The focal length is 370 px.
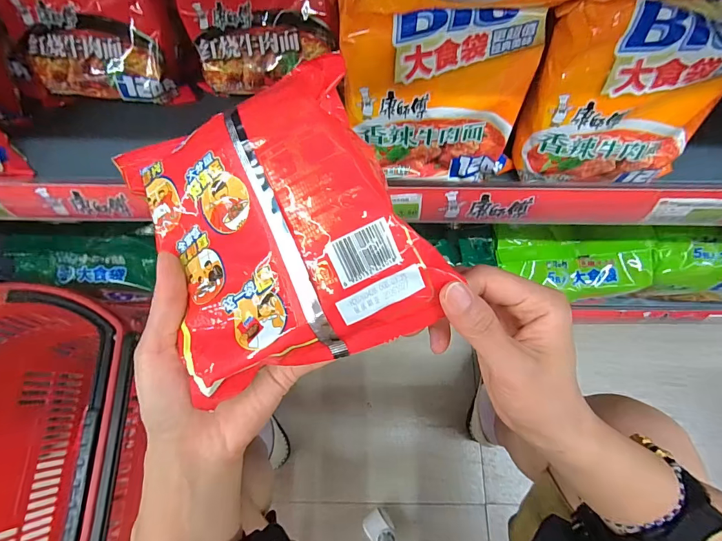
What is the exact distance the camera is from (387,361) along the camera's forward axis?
2.508ft

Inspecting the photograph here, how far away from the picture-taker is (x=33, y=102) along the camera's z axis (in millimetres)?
382

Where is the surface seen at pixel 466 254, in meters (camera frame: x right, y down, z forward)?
(0.143, -0.022, 0.502)

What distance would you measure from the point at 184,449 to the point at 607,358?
820 mm

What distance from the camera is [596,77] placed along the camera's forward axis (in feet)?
0.894

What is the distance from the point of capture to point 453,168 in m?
0.339

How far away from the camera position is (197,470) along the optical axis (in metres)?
0.222

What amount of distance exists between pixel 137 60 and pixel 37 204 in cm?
18.0

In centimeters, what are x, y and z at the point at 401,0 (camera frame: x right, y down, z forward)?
(2.6, -17.3, 23.7)

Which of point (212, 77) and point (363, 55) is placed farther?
point (212, 77)

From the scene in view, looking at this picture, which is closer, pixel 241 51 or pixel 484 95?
pixel 484 95

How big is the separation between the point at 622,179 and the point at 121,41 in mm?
477

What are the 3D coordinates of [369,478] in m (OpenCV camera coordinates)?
(0.017, 0.399, 0.713)

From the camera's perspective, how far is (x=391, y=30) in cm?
25.4

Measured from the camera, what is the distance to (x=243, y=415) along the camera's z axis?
0.224m

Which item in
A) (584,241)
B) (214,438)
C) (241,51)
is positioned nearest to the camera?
(214,438)

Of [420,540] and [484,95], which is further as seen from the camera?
[420,540]

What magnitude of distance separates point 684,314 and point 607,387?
0.210 meters

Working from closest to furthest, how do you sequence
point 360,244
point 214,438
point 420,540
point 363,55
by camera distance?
point 360,244
point 214,438
point 363,55
point 420,540

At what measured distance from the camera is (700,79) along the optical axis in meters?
0.261

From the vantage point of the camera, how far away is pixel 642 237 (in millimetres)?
503

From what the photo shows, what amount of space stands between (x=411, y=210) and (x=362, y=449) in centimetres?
54.1

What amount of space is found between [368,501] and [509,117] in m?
0.695
